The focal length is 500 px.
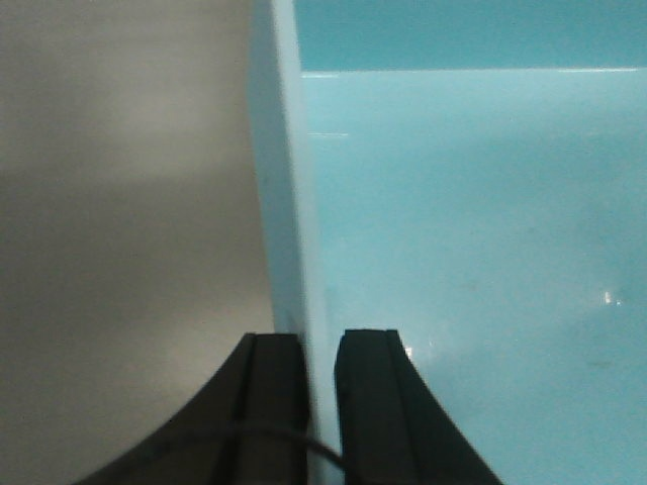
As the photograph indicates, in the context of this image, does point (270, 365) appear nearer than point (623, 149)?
Yes

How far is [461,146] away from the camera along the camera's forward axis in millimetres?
209

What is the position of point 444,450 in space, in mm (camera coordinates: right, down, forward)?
(19, 32, 71)

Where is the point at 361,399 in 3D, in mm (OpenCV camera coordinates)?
(8, 29, 80)

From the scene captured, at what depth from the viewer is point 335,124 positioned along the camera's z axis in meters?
0.205

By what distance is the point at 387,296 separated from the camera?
0.195m

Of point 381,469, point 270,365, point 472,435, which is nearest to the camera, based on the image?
point 381,469

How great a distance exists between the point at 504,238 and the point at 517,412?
6.7cm

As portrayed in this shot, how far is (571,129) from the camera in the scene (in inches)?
8.75

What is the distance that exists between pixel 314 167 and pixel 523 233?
0.299ft

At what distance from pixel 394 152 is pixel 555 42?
0.084 meters

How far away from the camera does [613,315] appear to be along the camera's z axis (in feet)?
0.689

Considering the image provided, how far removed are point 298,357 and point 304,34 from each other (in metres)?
0.132

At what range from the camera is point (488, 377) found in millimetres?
191

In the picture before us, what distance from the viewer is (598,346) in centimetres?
20.5

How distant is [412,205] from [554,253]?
0.211 ft

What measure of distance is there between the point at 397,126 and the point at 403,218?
0.038 meters

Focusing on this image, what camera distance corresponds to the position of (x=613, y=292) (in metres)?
0.213

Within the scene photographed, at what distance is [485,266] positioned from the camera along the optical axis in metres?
0.203

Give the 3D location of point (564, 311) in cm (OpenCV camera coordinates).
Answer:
(10.3, 3.7, 20.5)

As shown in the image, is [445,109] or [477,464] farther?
[445,109]

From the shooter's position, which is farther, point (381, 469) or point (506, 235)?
point (506, 235)

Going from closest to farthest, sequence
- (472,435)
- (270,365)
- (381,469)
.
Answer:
1. (381,469)
2. (270,365)
3. (472,435)
